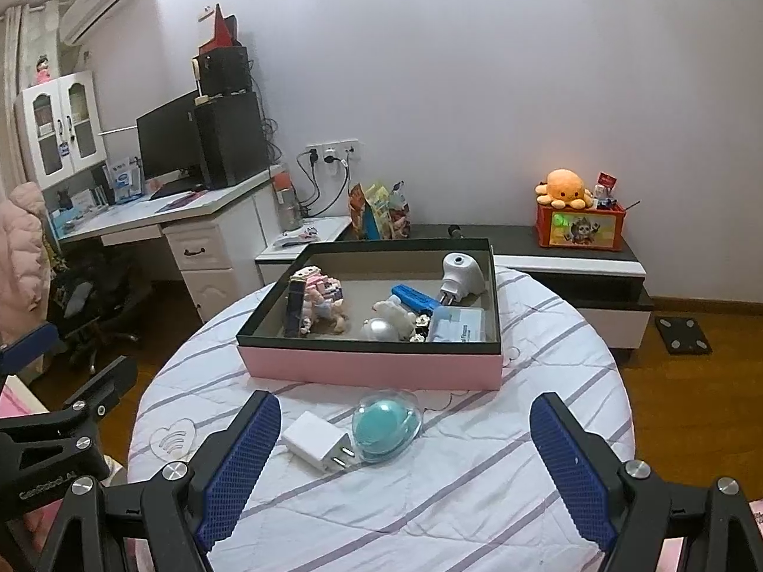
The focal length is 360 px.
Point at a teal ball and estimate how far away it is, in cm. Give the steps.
Position in the image: (387, 426)
Endpoints: (350, 437), (421, 421)
Size in pixels = √((421 - 350)² + (437 - 421)²) = 73 px
Physical size ≈ 6.4 cm
Depth = focal length · physical size / size in pixels = 360 · 6.4 / 73 = 31.6 cm
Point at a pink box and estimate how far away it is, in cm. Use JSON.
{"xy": [369, 366], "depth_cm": 35.3}
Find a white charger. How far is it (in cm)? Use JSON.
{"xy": [316, 442], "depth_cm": 29.1}
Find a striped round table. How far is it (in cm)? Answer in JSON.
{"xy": [410, 534], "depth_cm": 22.9}
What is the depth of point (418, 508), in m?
0.247
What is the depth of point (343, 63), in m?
1.236
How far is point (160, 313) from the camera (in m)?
1.958
